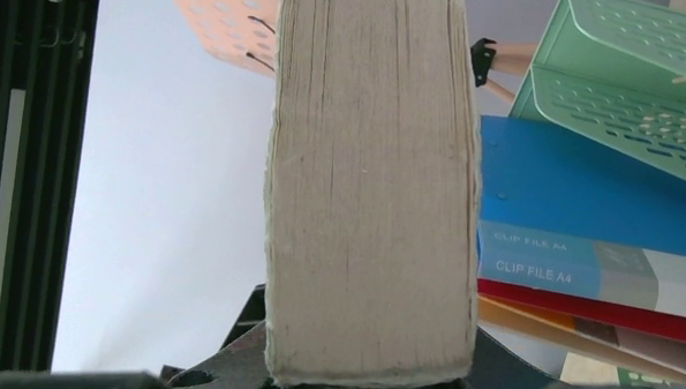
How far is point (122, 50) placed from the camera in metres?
0.880

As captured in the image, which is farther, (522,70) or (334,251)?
(522,70)

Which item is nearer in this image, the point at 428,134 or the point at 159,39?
the point at 428,134

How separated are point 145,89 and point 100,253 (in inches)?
12.43

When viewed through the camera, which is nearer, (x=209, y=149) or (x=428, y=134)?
(x=428, y=134)

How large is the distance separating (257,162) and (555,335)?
62.0cm

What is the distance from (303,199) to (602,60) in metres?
0.480

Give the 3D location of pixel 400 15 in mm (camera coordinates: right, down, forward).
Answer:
(9, -26, 73)

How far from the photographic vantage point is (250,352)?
8.2cm

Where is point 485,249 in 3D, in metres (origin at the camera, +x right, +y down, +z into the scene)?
(0.099, 0.038, 0.335)

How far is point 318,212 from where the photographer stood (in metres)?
0.067

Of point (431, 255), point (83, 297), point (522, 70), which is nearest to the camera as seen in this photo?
point (431, 255)

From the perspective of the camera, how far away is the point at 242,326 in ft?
0.929

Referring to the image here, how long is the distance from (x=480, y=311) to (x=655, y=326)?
12.8 cm

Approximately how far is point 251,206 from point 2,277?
2160mm

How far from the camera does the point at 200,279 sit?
94.4cm

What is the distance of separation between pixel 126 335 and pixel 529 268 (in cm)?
87.5

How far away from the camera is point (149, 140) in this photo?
0.905 metres

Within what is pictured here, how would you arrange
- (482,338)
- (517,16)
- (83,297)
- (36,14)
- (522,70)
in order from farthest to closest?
1. (36,14)
2. (83,297)
3. (517,16)
4. (522,70)
5. (482,338)

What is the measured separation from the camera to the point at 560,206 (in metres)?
0.390

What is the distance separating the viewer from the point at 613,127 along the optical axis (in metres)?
0.423

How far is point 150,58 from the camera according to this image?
877mm

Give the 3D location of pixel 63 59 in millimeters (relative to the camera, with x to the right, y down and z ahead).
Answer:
(-1338, -649, 2515)
